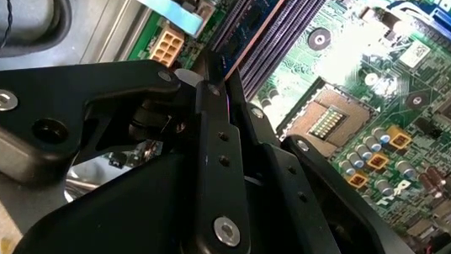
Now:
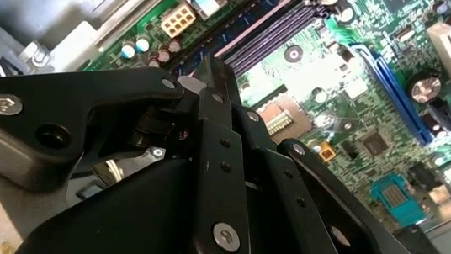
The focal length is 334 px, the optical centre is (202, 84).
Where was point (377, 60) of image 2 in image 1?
[433, 14]
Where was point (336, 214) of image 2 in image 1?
on the gripper
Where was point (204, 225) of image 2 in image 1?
on the gripper
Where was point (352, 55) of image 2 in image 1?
[396, 18]
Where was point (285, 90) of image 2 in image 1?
[323, 83]
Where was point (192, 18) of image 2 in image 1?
[180, 41]
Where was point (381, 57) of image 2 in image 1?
[437, 7]
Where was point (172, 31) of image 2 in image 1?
[164, 62]
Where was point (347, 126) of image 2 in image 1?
[417, 101]
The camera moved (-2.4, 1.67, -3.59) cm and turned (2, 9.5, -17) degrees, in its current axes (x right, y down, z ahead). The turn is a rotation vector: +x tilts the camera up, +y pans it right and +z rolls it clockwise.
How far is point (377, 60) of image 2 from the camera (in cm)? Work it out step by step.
In image 1: (433, 14)
Lens distortion: small
With the camera's turn undone = (433, 14) rotated by (-2, -9.5, 17) degrees = (366, 88)
Disparity in y = 88 - 60 = 28 px
Pixels from centre = 88 - 84 = 4 px
Depth = (focal length * move down - pixels from centre * move ahead) / disparity = (334 * 1.67 - 4 * (-3.59)) / 28 = (557.78 - (-14.36)) / 28 = 572.14 / 28 = 20.4 cm
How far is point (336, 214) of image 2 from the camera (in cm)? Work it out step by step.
In image 1: it moves with the camera, so can't triangulate
Estimated depth ≈ 9.8 cm
